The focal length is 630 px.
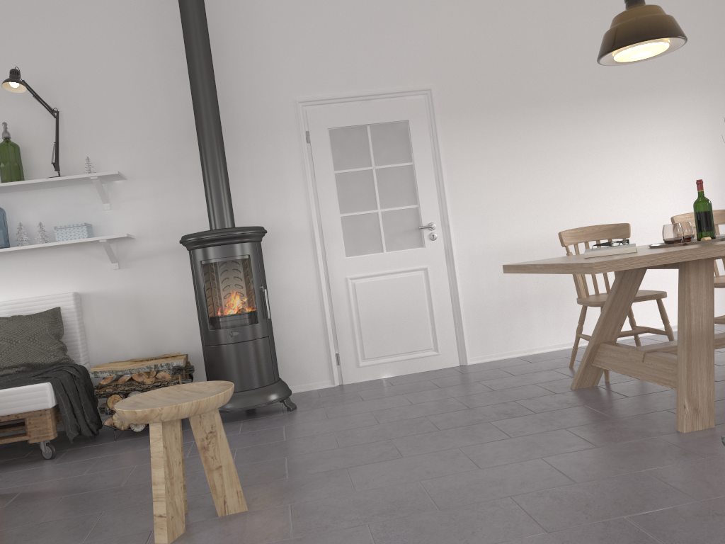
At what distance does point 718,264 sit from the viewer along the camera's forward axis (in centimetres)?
497

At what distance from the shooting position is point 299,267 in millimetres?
4501

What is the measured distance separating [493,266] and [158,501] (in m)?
3.16

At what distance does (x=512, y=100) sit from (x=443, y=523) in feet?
11.5

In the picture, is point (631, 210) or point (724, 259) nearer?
point (724, 259)

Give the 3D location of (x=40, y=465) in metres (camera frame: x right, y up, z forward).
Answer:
(-1.76, -1.06, 3.44)

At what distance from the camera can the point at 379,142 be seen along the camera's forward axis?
181 inches

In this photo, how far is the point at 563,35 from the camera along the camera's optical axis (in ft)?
15.7

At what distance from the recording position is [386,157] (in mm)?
4616

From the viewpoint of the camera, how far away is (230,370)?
12.6 ft

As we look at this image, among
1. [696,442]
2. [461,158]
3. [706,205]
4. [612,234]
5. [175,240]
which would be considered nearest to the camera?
[696,442]

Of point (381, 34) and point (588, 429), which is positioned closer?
point (588, 429)

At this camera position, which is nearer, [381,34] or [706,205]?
[706,205]

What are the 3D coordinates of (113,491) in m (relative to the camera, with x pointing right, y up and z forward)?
(-1.12, -0.98, 2.82)

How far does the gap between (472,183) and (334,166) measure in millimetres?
1037

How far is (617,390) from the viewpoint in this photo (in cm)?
338

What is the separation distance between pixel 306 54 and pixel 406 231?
57.4 inches

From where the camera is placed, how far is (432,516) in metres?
2.10

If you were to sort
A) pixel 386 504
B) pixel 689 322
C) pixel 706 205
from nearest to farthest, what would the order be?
pixel 386 504 < pixel 689 322 < pixel 706 205

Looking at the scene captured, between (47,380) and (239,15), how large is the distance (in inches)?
108

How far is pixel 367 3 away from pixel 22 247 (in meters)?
2.90

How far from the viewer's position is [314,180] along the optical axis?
4540 millimetres

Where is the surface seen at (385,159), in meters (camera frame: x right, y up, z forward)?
(0.17, 0.82, 4.61)
